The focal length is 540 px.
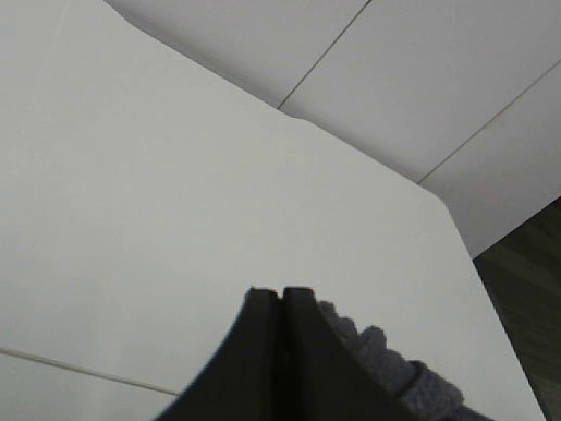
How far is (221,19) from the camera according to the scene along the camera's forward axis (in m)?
0.889

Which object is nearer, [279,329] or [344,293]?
[279,329]

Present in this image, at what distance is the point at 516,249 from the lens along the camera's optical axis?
3.670 m

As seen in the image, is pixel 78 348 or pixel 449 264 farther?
pixel 449 264

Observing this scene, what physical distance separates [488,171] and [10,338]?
3.643ft

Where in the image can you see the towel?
(409, 383)

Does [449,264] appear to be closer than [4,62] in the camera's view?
No

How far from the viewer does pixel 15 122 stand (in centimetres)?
55.8

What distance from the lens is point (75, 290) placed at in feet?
1.556

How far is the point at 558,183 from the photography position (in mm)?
1356

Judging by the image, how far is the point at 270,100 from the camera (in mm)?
1017

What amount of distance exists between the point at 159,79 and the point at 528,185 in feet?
3.184

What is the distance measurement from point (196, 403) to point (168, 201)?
1.854 feet

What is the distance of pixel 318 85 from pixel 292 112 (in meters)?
0.076

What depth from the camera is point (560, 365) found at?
2878mm

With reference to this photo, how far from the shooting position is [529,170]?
50.74 inches

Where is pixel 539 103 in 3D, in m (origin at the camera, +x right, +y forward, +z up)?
(0.540, 1.125, 0.224)

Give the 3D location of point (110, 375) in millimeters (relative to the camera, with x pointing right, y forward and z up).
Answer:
(-138, 444, -133)
